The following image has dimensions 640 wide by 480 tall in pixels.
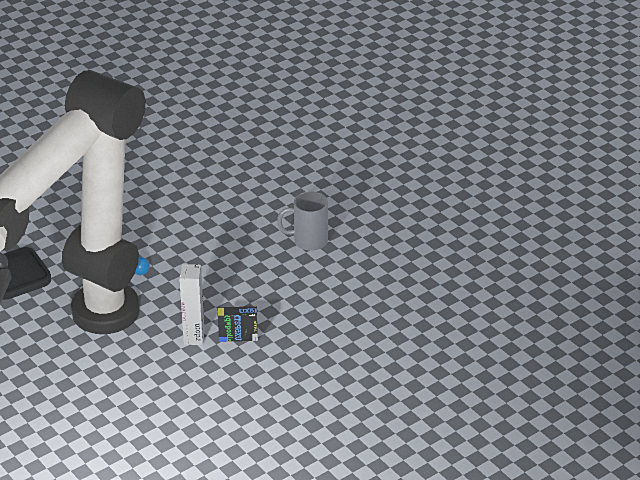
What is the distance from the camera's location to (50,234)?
401.1 cm

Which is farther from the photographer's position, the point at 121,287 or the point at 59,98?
the point at 59,98

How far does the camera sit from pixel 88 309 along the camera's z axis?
375.6cm

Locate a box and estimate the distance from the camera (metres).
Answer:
(192,304), 3.651 metres

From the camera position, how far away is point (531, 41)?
463.4cm

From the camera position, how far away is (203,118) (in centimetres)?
436.5

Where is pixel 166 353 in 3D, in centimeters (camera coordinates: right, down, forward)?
(-31.6, 23.3, 370.0)

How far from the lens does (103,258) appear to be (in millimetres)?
3640

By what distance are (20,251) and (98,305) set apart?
1.014 feet

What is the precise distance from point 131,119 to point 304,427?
0.692 m

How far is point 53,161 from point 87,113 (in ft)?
0.378

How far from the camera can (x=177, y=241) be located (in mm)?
3990

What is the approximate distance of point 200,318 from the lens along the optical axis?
3.674 meters

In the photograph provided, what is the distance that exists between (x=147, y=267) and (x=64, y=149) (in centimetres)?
46.5

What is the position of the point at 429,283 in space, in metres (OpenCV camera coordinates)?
(0.236, 0.094, 3.874)

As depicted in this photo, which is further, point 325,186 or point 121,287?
point 325,186

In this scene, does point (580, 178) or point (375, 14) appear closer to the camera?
point (580, 178)

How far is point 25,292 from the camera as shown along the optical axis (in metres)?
3.849
